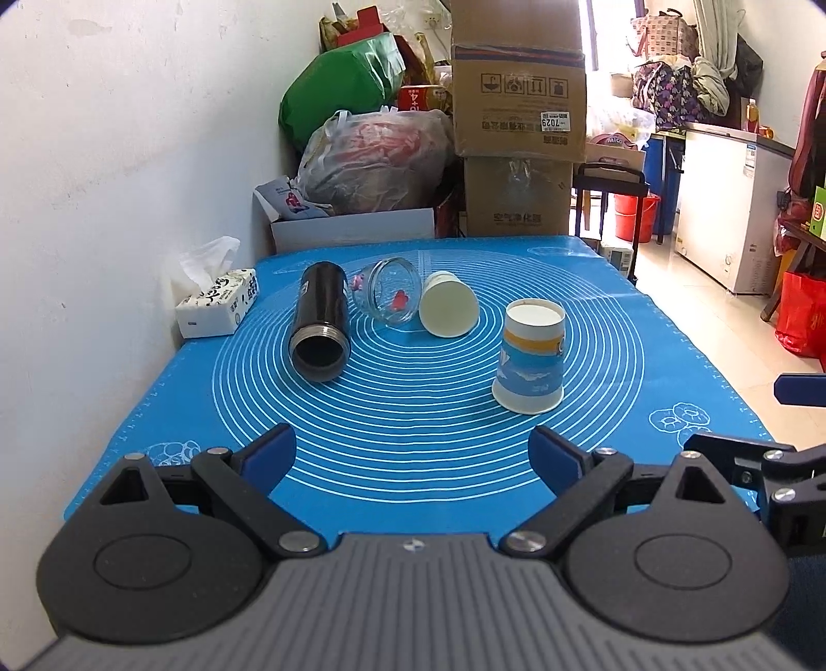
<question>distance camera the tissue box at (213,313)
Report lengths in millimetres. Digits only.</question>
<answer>479</answer>
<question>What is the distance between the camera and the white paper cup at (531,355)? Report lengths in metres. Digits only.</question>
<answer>0.309</answer>
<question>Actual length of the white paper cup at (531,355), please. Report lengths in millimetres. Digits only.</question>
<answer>102</answer>
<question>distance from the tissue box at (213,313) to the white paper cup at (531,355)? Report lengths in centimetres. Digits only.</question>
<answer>41.4</answer>
